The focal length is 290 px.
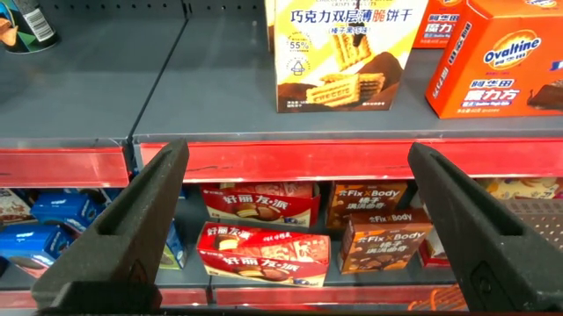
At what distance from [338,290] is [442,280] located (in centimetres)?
21.2

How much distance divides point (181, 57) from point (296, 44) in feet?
0.654

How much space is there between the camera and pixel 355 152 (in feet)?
0.958

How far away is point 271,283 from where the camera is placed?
55.2 centimetres

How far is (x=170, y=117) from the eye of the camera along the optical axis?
299 mm

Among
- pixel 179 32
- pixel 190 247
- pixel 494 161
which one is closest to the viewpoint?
pixel 494 161

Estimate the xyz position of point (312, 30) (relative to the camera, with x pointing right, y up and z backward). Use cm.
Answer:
(2.8, 11.0, -24.9)

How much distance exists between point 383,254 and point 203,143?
16.86 inches

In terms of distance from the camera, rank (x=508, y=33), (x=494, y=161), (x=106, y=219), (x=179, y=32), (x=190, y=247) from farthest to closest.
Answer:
(x=190, y=247) → (x=179, y=32) → (x=494, y=161) → (x=508, y=33) → (x=106, y=219)

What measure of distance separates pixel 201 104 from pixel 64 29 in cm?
32.9

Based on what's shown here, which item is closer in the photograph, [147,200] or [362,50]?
[147,200]

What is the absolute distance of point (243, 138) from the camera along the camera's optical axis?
0.934ft

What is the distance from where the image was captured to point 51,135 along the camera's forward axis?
280 millimetres

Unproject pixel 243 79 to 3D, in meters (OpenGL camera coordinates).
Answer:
(-0.045, 0.095, -0.348)

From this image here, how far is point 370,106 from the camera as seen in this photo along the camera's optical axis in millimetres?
302

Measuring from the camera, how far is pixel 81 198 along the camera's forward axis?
47.0cm

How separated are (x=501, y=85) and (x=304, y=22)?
0.197 metres

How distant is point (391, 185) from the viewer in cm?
53.9

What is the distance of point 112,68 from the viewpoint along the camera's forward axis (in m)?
0.370

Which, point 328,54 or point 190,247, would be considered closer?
point 328,54

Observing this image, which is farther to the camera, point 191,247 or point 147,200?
point 191,247

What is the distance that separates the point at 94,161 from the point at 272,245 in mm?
321

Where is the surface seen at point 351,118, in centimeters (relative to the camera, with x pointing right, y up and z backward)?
(7.3, 4.1, -29.7)
